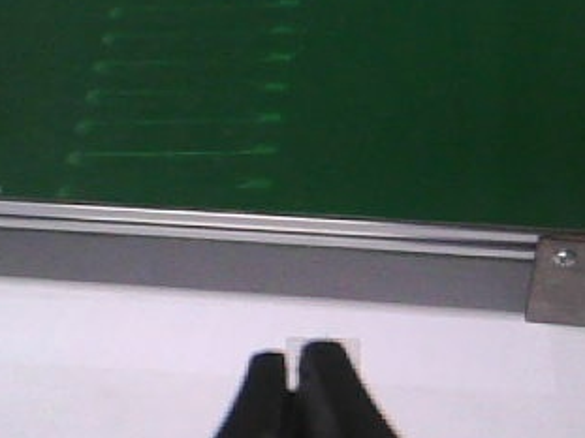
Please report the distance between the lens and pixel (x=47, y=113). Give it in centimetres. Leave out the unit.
36.4
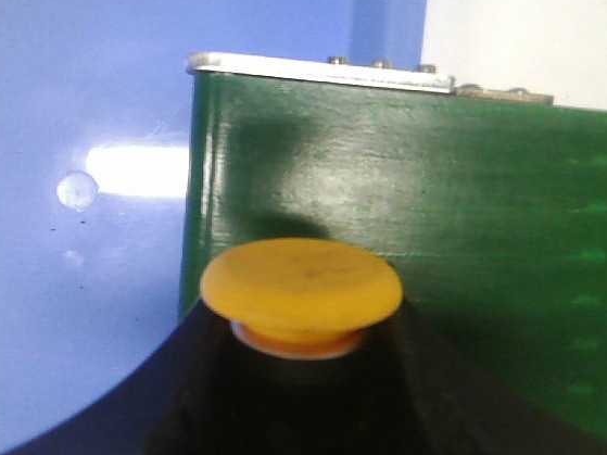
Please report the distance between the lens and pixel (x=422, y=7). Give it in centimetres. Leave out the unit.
22.2
